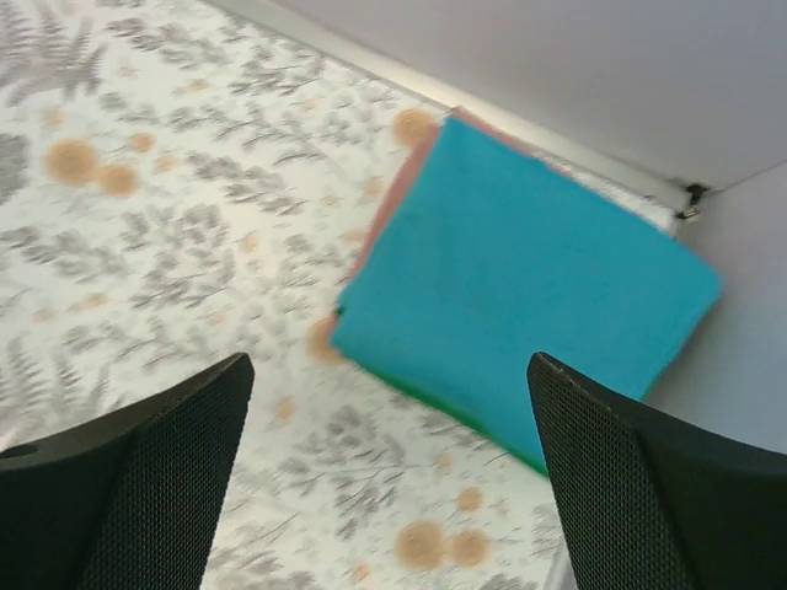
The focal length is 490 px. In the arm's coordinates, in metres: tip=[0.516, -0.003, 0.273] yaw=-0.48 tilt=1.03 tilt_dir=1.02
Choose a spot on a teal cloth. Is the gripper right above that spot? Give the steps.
Teal cloth: at (501, 263)
Going straight down, the gripper lands at: (362, 369)
Offset right in the picture ≈ 0.101 m
Offset up in the picture ≈ 0.077 m
Picture right, in the arm's axes = (cos(yaw), sin(yaw)) = (cos(-0.48), sin(-0.48)) = (0.887, -0.462)
Picture up, in the arm's axes = (-sin(yaw), cos(yaw)) = (0.462, 0.887)
Move = offset right × picture right + offset up × picture up = 0.101 × (0.887, -0.462) + 0.077 × (0.462, 0.887) = (0.125, 0.022) m
New position = tip + move = (0.516, -0.003) + (0.125, 0.022) = (0.641, 0.019) m
Distance to move = √(0.125² + 0.022²) = 0.127 m
Lined up (within 0.02 m)? 0.127 ≥ 0.02, so no
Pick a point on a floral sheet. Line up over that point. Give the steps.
Floral sheet: at (198, 166)
Going straight down, the gripper lands at: (362, 369)
Offset right in the picture ≈ -0.139 m
Offset up in the picture ≈ 0.171 m
Picture right, in the arm's axes = (cos(yaw), sin(yaw)) = (cos(-0.48), sin(-0.48)) = (0.887, -0.462)
Picture up, in the arm's axes = (-sin(yaw), cos(yaw)) = (0.462, 0.887)
Move = offset right × picture right + offset up × picture up = -0.139 × (0.887, -0.462) + 0.171 × (0.462, 0.887) = (-0.044, 0.216) m
New position = tip + move = (0.516, -0.003) + (-0.044, 0.216) = (0.472, 0.213) m
Distance to move = √((-0.044)² + 0.216²) = 0.220 m
Already lined up (within 0.02 m)? 0.220 ≥ 0.02, so no
